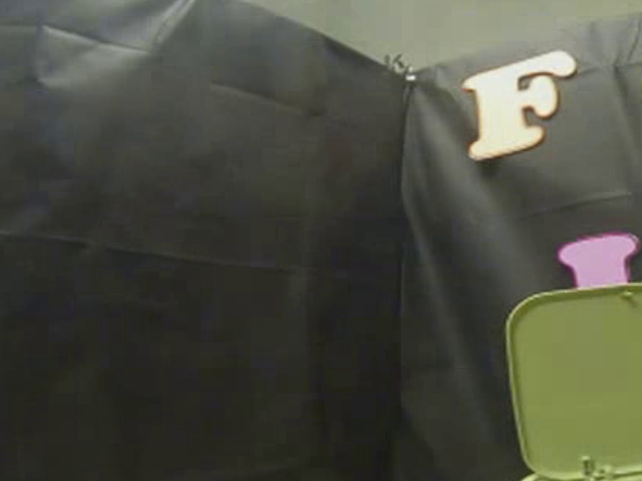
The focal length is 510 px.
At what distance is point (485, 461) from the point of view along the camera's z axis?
85.9 cm

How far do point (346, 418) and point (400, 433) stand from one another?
0.558 ft

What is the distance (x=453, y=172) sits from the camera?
3.534ft

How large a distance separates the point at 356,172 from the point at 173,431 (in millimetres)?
693

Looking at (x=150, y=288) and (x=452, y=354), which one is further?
(x=452, y=354)

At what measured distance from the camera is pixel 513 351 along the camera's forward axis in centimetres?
33.4

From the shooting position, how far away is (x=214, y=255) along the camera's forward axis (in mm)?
738

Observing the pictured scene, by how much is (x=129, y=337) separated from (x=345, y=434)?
0.420m

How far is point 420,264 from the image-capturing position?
1.037 metres

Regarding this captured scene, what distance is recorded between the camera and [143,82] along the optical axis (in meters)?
0.742

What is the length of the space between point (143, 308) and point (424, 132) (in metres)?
0.844

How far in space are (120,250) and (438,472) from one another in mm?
776

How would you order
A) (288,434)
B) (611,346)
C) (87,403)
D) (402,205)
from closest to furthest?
(611,346), (87,403), (288,434), (402,205)

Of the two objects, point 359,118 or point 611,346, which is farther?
point 359,118

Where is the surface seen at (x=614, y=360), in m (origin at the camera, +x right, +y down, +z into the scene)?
(0.213, 0.100, 0.308)

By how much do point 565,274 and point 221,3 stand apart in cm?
94.5

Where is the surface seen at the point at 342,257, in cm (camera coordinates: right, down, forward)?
(4.0, 3.5, 94.0)

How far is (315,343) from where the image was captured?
81.9 centimetres

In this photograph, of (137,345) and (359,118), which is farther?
(359,118)

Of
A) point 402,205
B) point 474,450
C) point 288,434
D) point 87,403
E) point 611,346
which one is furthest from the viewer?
point 402,205

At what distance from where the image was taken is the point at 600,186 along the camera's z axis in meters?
0.791

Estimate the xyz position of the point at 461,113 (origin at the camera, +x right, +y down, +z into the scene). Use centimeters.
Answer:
(31.5, -35.2, 112.9)

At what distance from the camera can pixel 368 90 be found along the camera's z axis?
3.991 feet
